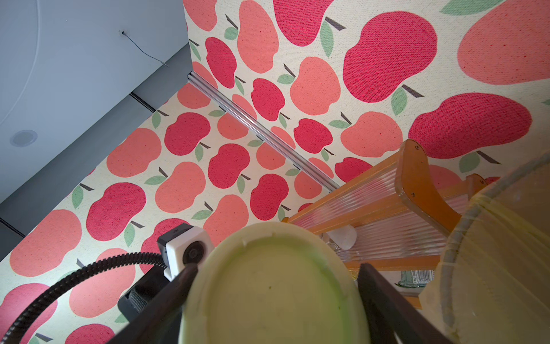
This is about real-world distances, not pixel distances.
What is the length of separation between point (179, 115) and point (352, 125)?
2.196 ft

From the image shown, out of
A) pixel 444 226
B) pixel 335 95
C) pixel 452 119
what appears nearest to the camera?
pixel 444 226

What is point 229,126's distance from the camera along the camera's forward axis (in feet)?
2.744

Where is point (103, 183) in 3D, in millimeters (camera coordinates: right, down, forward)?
(-598, 55, 665)

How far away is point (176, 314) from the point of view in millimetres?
77

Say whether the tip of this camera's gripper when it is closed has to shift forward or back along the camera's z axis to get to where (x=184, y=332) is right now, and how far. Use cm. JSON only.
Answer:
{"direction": "back", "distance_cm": 2.3}

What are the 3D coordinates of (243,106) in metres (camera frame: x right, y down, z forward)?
(-0.137, -0.236, 0.812)

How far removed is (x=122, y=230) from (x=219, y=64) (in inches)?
24.96

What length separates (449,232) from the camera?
23.4 cm

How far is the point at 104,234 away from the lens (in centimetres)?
63.2

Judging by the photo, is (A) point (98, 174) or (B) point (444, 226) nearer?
(B) point (444, 226)

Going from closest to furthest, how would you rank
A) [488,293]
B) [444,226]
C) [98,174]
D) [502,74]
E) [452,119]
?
[488,293], [444,226], [502,74], [452,119], [98,174]

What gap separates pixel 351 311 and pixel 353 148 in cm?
58.8

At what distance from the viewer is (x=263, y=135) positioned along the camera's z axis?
84.1cm

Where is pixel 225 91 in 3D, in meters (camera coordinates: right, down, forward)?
(-0.217, -0.295, 0.812)

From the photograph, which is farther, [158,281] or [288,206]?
[288,206]

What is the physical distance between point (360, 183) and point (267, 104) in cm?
46.7

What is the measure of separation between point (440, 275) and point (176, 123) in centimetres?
86.0

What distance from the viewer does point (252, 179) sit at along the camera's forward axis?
79.9cm

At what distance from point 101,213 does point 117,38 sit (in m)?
1.651

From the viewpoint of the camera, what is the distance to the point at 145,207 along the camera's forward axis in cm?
67.8

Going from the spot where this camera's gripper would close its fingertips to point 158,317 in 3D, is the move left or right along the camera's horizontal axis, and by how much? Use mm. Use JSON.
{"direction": "left", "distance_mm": 41}

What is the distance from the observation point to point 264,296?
0.086 metres

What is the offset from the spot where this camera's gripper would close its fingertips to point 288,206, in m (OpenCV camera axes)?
(0.051, 0.108, 0.712)

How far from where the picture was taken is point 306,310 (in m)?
0.084

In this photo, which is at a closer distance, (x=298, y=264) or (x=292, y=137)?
(x=298, y=264)

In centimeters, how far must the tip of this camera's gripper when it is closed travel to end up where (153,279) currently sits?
17.5
